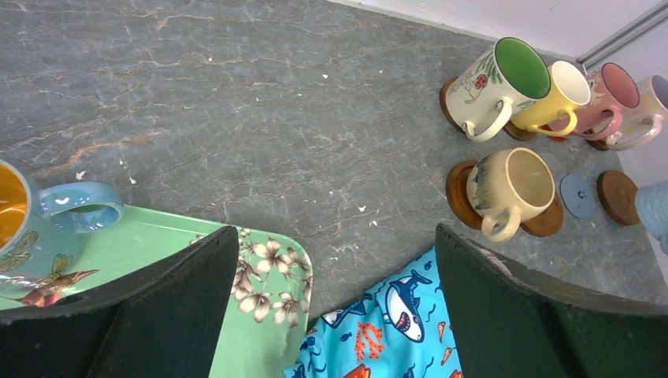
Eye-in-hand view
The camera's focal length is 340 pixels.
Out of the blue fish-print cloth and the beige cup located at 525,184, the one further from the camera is the beige cup.
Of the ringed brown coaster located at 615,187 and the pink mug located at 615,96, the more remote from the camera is the ringed brown coaster.
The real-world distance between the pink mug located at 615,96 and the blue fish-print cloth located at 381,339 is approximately 52.8 cm.
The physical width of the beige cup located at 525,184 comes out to 11.1 cm.
